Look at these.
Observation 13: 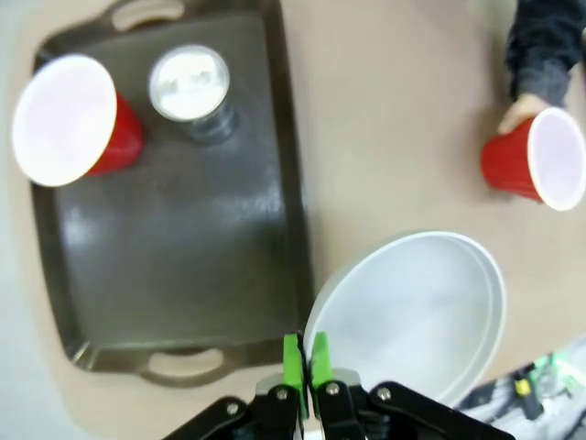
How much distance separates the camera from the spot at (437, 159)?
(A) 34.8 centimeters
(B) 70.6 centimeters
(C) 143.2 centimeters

A

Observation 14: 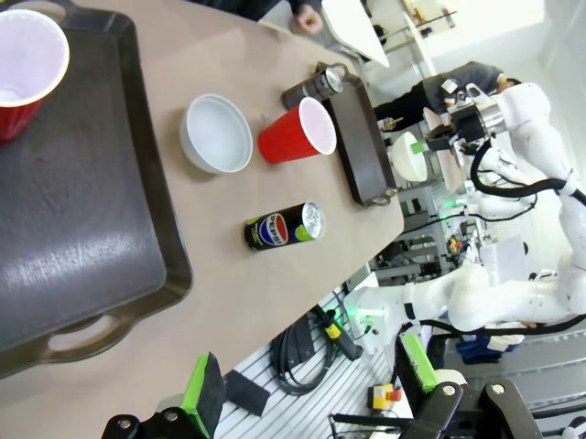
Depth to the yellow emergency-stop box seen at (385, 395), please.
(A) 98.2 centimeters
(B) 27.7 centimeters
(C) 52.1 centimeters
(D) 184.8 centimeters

A

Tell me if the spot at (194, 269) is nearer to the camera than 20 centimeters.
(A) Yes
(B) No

B

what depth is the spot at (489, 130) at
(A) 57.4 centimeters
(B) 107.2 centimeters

A

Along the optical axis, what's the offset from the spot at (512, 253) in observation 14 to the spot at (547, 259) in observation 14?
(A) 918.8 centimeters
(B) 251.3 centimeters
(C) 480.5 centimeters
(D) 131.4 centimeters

D

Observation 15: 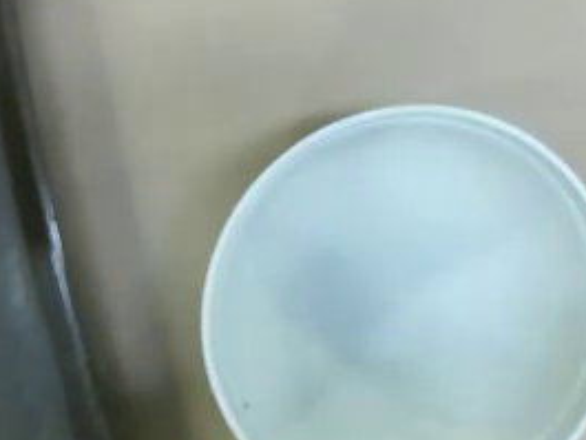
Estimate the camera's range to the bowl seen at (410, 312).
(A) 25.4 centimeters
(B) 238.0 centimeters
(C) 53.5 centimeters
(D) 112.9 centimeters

A

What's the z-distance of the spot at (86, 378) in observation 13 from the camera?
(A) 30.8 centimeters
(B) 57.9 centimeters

A

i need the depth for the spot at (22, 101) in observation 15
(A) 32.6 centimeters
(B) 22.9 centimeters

B

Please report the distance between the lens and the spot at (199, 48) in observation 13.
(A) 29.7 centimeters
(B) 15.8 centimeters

A

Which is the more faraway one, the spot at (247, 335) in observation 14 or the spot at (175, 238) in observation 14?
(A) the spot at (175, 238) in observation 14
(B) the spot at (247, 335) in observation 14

B

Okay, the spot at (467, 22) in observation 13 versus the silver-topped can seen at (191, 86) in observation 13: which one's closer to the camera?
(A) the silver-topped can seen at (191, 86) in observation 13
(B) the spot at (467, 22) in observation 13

A

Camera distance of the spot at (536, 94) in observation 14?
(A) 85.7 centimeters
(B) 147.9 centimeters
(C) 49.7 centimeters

C

